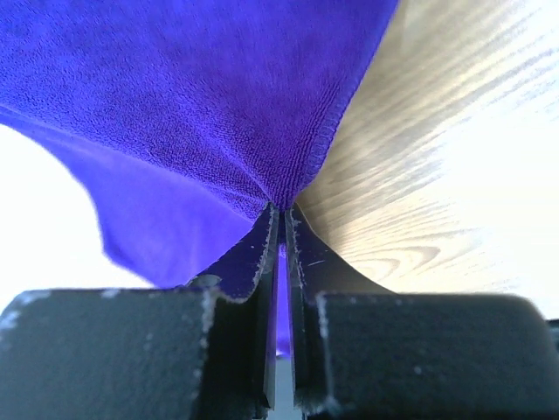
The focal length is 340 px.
<question>Find the depth of the spot at pixel (275, 146). In millimeters, please. Tell me briefly.</question>
<answer>The depth is 163 millimeters.</answer>
<question>Find the distance between the spot at pixel (359, 191) and the spot at pixel (187, 135). In millimeters, please. Tell me briefly.</question>
<answer>110 millimeters or so.</answer>
<question>Check whether the distance from the camera to the spot at pixel (359, 191) is below 100 millimeters. Yes or no?</question>
<answer>No</answer>
<question>Give the 3D distance separating the spot at pixel (518, 384) and the spot at pixel (143, 396). In millimeters, please. Tell me briefly.</question>
<answer>Looks like 36 millimeters.</answer>
<question>In this picture, how far from the camera is the spot at pixel (336, 41) (millimeters)? Tell me briefly.</question>
<answer>Maybe 147 millimeters.</answer>
<question>Tell me the distance between the spot at pixel (388, 146) and the spot at pixel (336, 41). In millimeters, please. Tell me briefly.</question>
<answer>roughly 70 millimeters</answer>
